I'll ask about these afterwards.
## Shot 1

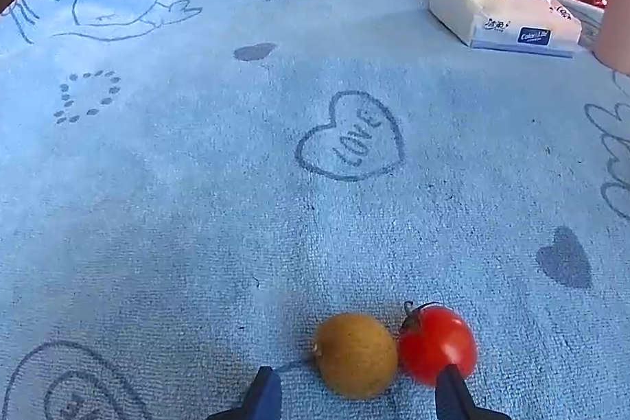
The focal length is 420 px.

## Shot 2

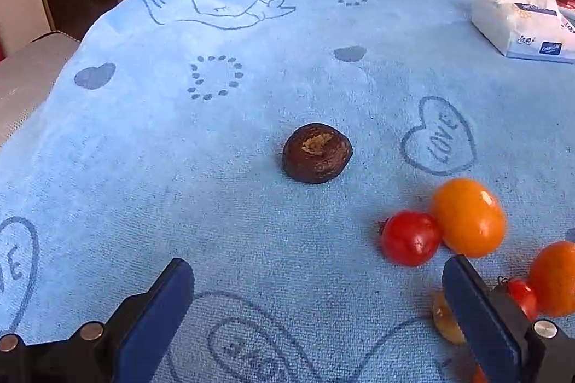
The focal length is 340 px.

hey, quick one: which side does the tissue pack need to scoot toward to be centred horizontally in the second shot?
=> left
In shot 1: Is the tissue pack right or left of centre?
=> right
